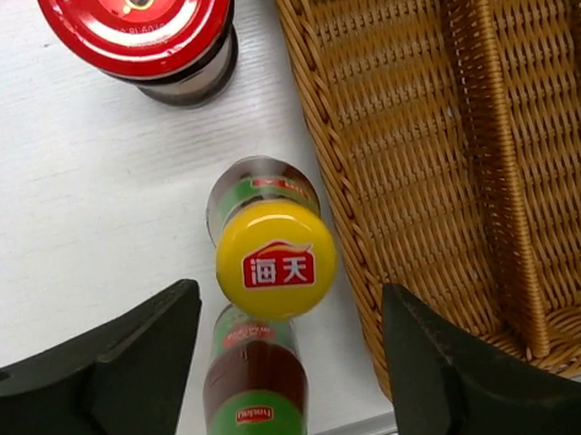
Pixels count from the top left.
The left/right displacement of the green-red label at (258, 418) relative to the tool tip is 1.2 cm left.
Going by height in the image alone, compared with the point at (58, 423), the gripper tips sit higher.
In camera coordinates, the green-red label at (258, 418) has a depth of 18.4 cm.
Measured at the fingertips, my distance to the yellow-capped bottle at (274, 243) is 2.8 cm.
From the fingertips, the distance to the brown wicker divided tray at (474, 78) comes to 19.9 cm.
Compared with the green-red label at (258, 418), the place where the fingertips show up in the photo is higher.
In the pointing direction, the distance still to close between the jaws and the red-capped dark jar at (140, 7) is 8.2 cm.
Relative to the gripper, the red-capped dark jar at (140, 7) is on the left.
